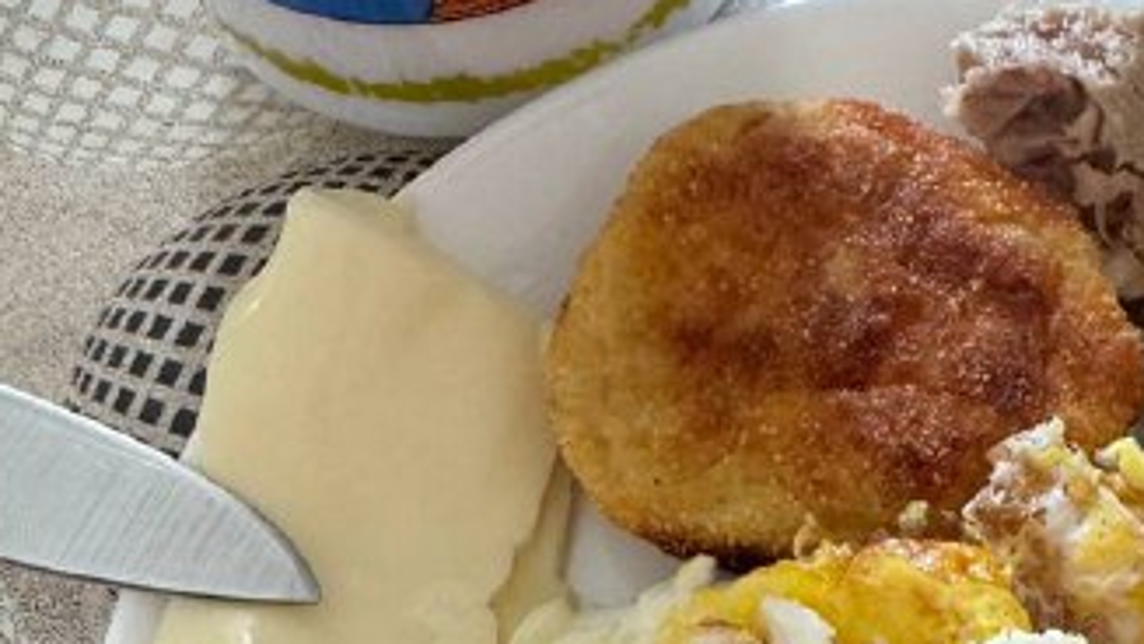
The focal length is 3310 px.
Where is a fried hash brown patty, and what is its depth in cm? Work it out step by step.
Pixel: (827, 330)
Opposite edges: (547, 372), (1100, 281)
Apparent size = √((1100 - 547)² + (372 - 281)²) = 560 px
True size ≈ 8.0 cm
Depth = focal length × true size / apparent size = 3310 × 8.0 / 560 = 47.3 cm
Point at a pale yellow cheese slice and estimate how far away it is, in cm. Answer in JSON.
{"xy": [393, 617], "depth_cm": 45.3}
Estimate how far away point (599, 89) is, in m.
0.494
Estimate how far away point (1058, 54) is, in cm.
48.6
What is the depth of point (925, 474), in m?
0.460
